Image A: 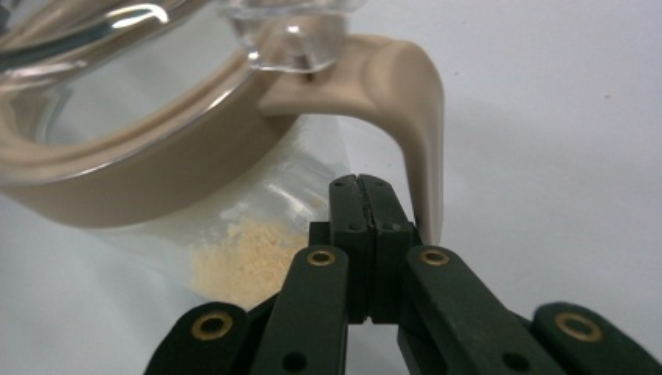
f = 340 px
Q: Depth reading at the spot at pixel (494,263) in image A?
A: 120 mm
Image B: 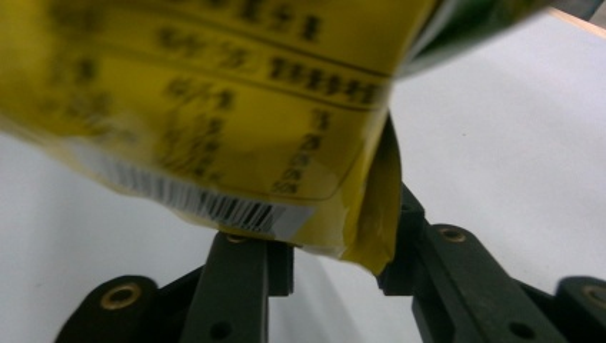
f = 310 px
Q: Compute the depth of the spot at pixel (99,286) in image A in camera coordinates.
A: 152 mm
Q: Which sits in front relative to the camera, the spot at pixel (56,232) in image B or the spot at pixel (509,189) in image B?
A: the spot at pixel (56,232) in image B
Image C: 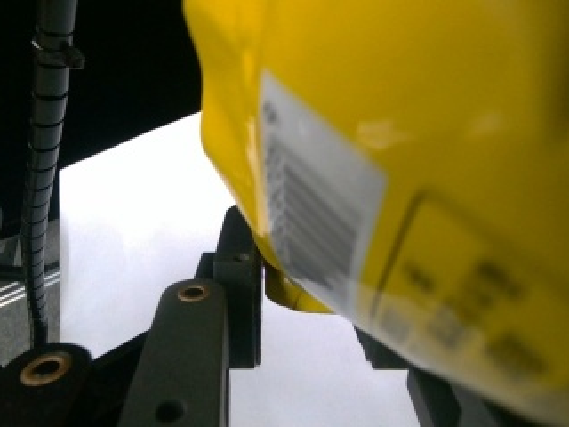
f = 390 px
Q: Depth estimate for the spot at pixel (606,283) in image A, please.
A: 109 mm
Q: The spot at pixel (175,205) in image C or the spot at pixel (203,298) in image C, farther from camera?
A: the spot at pixel (175,205) in image C
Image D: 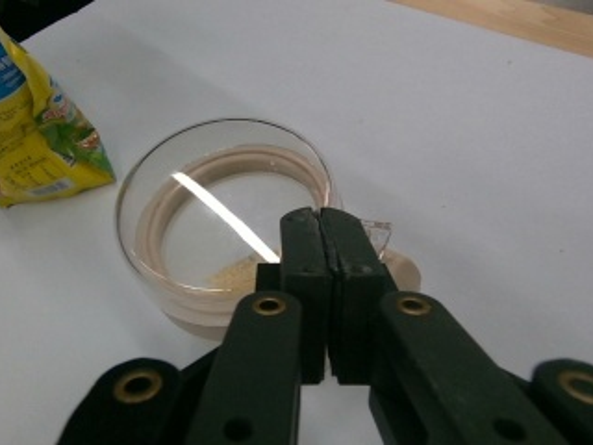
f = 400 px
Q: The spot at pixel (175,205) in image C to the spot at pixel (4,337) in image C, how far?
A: 1081 mm
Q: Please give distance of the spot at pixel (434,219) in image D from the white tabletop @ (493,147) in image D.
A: 72 mm
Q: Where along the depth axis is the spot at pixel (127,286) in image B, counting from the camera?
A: 61 mm
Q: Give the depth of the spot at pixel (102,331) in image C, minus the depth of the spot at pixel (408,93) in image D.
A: -54 mm
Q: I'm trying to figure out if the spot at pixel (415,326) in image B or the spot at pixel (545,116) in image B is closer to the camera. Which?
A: the spot at pixel (415,326) in image B
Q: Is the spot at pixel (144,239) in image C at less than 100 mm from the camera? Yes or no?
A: no
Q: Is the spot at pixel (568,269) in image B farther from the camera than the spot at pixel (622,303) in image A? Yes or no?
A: yes
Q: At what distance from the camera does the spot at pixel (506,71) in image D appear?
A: 307 mm
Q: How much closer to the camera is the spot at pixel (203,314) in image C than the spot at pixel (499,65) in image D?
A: 242 mm
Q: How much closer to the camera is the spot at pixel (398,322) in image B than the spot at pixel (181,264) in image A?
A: 25 mm
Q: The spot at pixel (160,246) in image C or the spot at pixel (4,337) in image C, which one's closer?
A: the spot at pixel (160,246) in image C
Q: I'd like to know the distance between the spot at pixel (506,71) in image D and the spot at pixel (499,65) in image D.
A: 8 mm
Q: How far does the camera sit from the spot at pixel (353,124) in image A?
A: 170 mm
